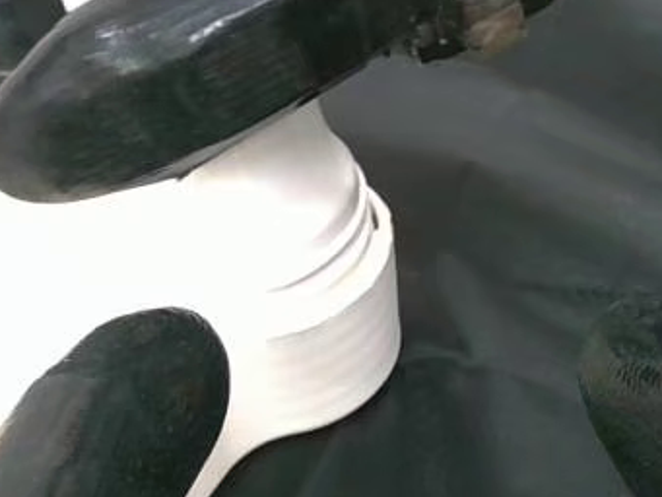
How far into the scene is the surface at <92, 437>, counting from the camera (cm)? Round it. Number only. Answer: 7
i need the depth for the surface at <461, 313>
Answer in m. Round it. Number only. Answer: 0.21
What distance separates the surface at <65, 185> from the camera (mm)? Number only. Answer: 109
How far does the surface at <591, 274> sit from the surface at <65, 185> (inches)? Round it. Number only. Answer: 6
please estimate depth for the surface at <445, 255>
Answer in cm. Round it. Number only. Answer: 23
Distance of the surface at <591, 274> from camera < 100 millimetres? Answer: no
